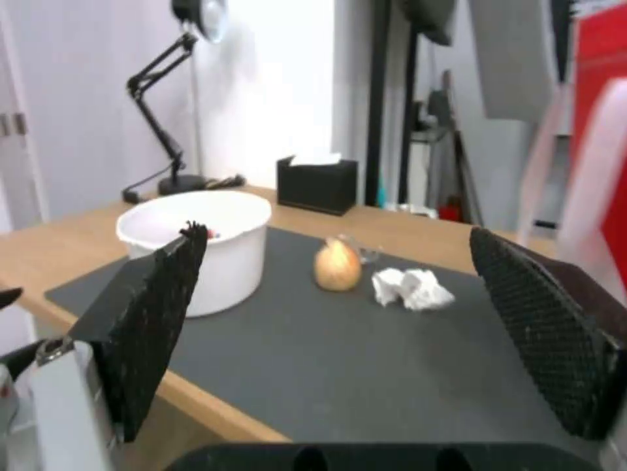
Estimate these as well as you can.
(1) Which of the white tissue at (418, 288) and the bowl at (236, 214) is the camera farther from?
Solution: bowl
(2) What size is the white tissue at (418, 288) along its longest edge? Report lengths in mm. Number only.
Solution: 106
